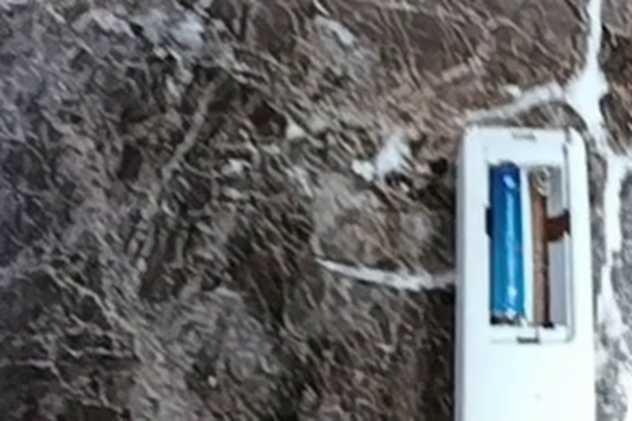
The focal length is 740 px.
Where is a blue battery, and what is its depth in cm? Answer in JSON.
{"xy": [507, 195], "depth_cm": 20.2}
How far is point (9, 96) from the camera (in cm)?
22.5
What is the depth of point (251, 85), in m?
0.232
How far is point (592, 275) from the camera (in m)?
0.195
